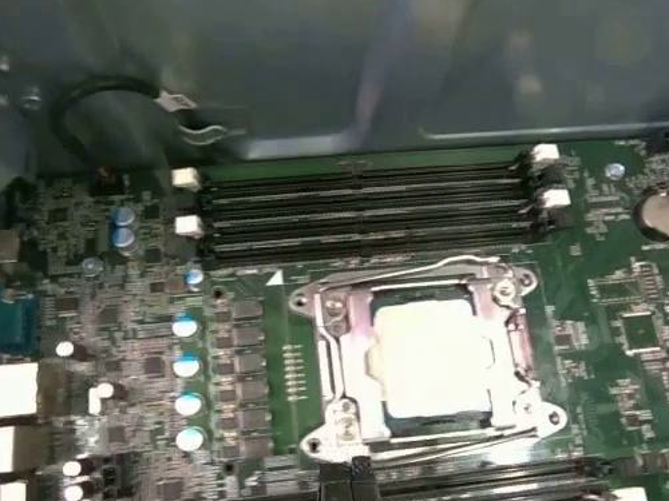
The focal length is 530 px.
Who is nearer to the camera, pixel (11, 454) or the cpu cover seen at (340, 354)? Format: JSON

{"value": "pixel (11, 454)"}

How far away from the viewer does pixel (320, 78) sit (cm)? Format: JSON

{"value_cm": 18.8}

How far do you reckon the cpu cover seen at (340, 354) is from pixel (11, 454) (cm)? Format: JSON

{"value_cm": 11.5}

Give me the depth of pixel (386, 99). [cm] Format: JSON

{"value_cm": 20.2}

